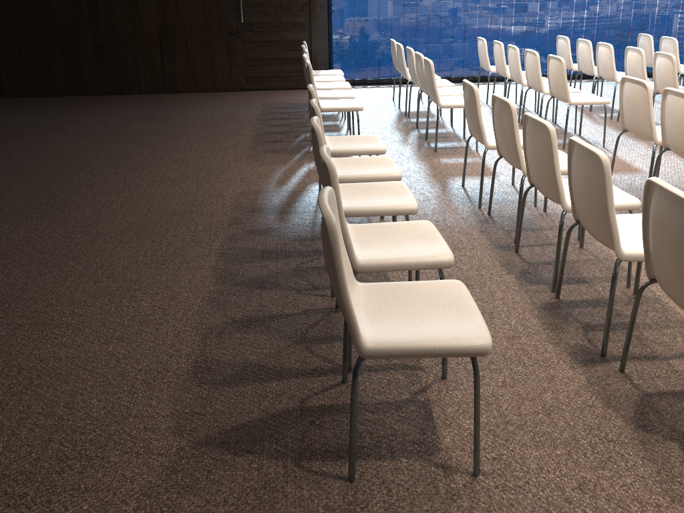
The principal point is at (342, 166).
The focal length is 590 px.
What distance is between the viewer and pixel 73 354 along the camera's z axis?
8.60ft

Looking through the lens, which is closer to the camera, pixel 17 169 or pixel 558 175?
pixel 558 175

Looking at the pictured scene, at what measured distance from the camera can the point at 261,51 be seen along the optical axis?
9436 millimetres

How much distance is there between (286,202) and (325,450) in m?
2.55

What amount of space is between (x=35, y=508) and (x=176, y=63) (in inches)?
322

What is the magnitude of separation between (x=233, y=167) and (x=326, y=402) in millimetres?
3383

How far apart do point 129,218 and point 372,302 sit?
2670 millimetres

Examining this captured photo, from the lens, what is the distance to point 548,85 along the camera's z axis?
671 cm

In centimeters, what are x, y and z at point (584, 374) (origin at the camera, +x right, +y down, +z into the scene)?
(100, 86, 242)

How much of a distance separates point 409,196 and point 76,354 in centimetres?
179

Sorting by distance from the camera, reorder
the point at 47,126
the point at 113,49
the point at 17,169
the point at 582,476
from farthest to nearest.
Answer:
the point at 113,49 > the point at 47,126 > the point at 17,169 > the point at 582,476

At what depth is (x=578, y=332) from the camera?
2.72m

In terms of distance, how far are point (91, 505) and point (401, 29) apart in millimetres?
8723

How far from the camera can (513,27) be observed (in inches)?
385

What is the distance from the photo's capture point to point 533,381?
2384 millimetres

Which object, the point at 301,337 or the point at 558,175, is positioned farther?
the point at 558,175

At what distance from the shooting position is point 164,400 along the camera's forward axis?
231cm

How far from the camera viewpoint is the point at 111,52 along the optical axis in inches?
364

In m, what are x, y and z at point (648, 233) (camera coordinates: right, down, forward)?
(1.15, 0.25, 2.19)

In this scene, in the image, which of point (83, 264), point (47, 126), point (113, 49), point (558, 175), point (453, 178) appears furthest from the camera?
point (113, 49)

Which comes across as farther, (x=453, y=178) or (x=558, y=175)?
(x=453, y=178)

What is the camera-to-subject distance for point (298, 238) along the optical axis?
12.5ft

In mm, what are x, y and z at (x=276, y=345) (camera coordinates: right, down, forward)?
(-299, 816, 2659)
